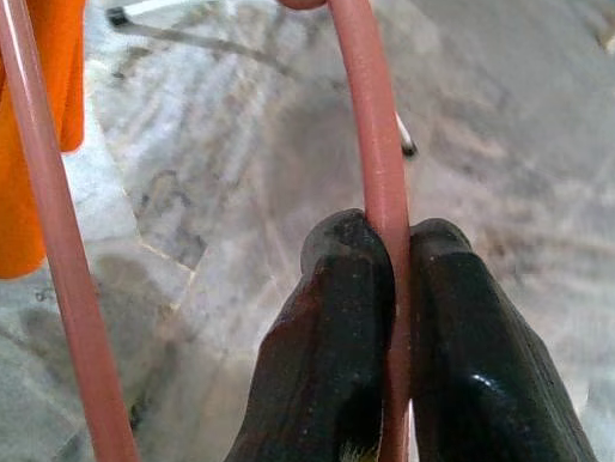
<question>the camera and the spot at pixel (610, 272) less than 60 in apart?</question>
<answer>Yes</answer>
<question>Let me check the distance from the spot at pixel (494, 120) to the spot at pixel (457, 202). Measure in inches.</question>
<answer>10.8 in</answer>
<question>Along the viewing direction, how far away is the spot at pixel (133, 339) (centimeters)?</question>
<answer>69.1 cm</answer>
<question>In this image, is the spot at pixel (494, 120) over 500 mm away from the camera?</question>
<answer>Yes</answer>
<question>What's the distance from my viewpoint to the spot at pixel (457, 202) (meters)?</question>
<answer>0.982 m</answer>
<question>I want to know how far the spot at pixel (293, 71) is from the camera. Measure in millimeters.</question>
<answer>947 mm</answer>
